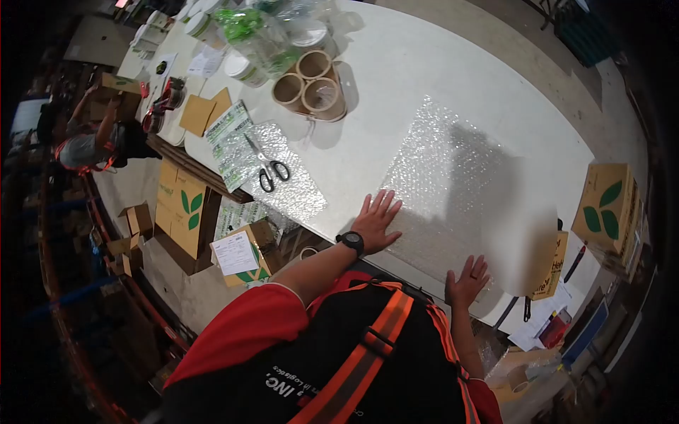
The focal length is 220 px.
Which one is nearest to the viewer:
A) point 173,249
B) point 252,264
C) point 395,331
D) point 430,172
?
point 395,331

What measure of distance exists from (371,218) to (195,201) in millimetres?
837

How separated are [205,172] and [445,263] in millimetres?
870

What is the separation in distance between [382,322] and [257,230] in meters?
0.638

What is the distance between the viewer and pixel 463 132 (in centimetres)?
46.8

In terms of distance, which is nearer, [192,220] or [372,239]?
[372,239]

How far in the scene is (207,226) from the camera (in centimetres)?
94.9

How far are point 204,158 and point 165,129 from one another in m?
0.393

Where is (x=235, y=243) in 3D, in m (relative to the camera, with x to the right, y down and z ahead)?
(-0.382, 0.111, 0.771)

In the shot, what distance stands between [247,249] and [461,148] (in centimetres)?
77.0

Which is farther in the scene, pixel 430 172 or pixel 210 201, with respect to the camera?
pixel 210 201

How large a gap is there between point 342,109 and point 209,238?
36.51 inches

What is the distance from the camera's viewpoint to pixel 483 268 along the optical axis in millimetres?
489

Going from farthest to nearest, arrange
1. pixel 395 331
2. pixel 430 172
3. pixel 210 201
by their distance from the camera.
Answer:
pixel 210 201 > pixel 430 172 > pixel 395 331

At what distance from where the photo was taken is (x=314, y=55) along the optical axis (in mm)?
435

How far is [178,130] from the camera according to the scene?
70.0 centimetres

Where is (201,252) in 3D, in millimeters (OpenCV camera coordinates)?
(-720, 206, 997)

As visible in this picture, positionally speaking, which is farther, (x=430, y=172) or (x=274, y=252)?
(x=274, y=252)

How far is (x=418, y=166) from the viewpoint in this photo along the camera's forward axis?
504mm

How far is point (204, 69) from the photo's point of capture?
61.9cm

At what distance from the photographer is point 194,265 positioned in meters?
1.112

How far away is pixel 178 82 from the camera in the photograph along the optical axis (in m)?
0.624

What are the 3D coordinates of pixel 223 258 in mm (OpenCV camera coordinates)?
(-467, 185, 814)
